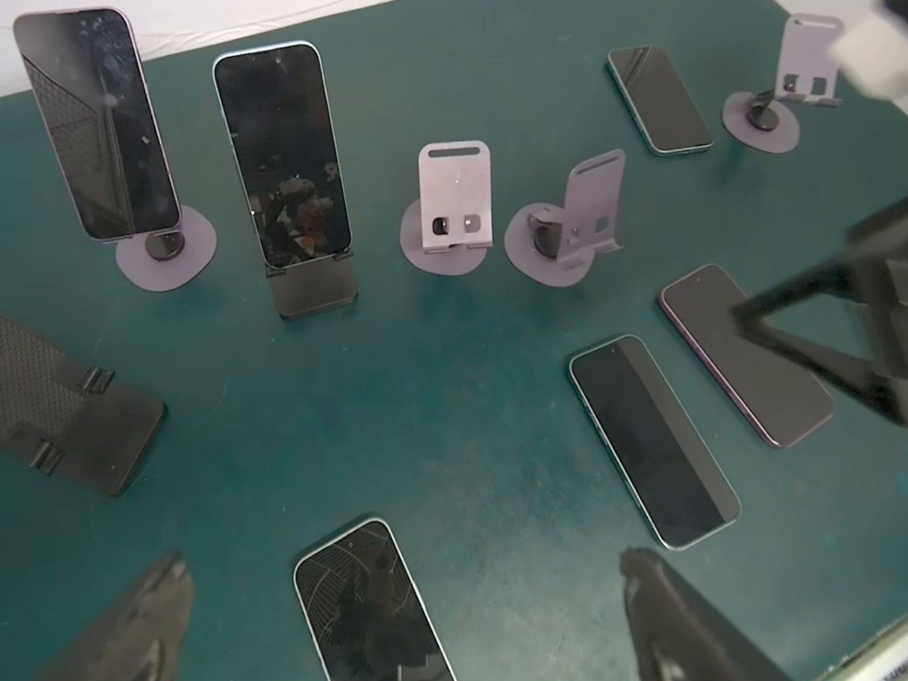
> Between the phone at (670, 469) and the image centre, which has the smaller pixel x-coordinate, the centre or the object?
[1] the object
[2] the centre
2
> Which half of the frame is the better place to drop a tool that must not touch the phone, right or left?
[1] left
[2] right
1
